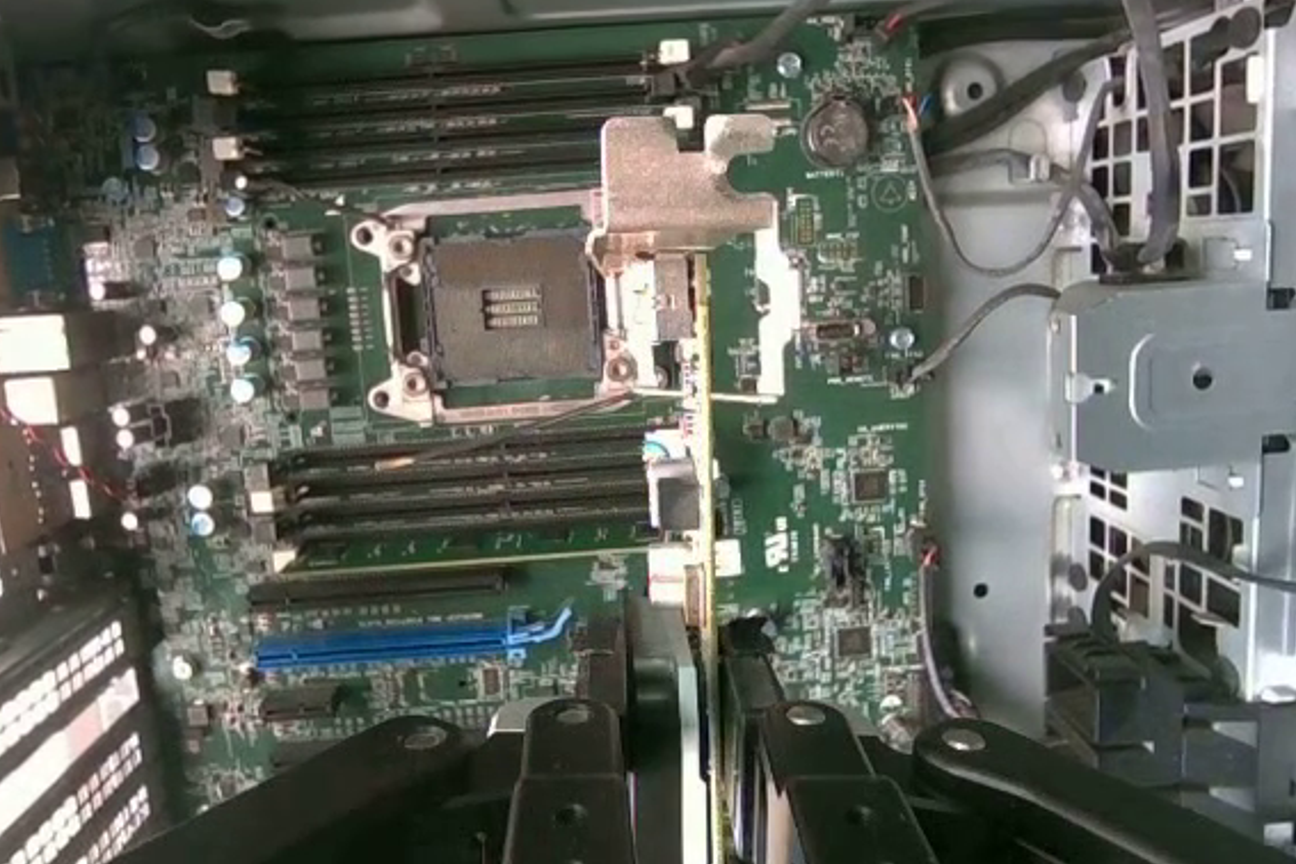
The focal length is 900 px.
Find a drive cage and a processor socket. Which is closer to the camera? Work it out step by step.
Drive cage: pixel (1205, 348), depth ≈ 23.7 cm
Processor socket: pixel (501, 307), depth ≈ 30.7 cm
Compare the depths: 23.7 < 30.7
Closer: drive cage
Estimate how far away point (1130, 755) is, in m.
0.258
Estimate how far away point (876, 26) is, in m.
0.292
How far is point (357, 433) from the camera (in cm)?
31.4
